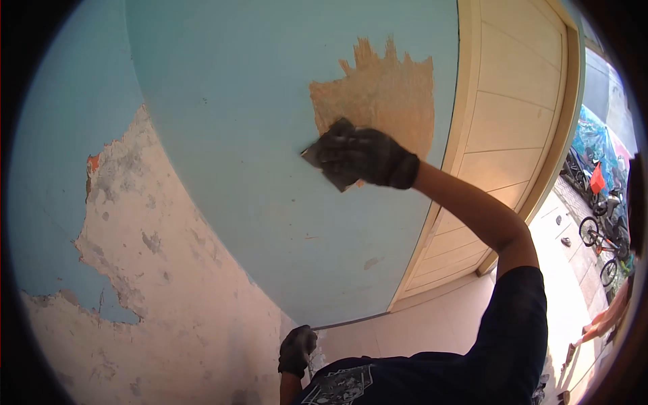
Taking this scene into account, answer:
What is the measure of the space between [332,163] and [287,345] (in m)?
0.481

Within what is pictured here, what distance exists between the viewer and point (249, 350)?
48.6cm

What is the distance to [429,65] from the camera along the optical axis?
0.942 feet

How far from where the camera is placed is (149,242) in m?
0.249

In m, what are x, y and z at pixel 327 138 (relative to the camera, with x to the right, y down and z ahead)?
(0.004, -0.122, 0.372)

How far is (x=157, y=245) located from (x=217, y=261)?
0.728 ft

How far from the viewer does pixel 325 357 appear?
122.8 centimetres

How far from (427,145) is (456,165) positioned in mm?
251

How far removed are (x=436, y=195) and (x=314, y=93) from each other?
11.11 inches

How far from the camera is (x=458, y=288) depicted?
1.538 meters

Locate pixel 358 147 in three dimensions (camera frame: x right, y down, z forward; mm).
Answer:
(60, -106, 372)

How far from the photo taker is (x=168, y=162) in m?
0.330

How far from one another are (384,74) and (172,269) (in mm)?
520

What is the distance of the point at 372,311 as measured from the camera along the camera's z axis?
47.02 inches

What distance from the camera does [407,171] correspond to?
1.146 feet

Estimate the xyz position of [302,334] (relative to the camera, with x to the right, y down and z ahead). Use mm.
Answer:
(-64, 357, 494)

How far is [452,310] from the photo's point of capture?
1.707 metres

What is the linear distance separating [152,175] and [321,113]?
33.3cm
